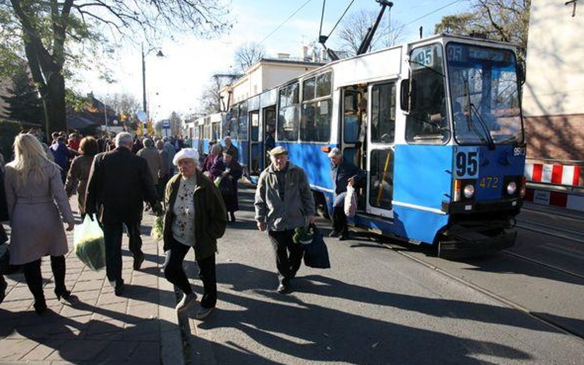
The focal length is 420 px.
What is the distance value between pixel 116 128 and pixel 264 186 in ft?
119

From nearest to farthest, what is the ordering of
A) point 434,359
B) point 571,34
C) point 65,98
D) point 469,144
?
point 434,359, point 469,144, point 571,34, point 65,98

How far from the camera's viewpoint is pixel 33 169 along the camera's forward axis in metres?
4.25

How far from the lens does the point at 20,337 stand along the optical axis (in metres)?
3.81

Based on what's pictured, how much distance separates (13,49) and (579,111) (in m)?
18.7

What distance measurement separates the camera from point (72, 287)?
5074 mm

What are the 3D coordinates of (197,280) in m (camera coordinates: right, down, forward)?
(-1.26, 1.31, 5.63)

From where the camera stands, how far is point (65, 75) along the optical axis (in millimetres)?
16715

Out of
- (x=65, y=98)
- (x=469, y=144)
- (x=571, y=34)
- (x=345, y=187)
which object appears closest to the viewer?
(x=469, y=144)

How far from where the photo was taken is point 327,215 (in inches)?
367

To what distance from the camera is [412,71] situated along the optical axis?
6193mm

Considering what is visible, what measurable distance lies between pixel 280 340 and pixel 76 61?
16.0 metres

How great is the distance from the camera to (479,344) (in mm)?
3854

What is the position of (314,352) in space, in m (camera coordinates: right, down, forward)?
(0.20, 1.51, 3.76)

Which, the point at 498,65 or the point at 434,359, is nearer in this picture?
the point at 434,359

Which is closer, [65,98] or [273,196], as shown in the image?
[273,196]

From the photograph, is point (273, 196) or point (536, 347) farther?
point (273, 196)

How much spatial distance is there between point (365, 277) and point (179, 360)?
2888 mm

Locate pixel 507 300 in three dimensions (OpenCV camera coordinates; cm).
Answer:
(248, 136, 483)

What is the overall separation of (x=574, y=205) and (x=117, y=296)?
9.36m

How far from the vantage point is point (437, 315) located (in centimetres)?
447

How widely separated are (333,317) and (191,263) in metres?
2.74

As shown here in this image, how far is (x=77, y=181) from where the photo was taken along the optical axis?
21.9 feet
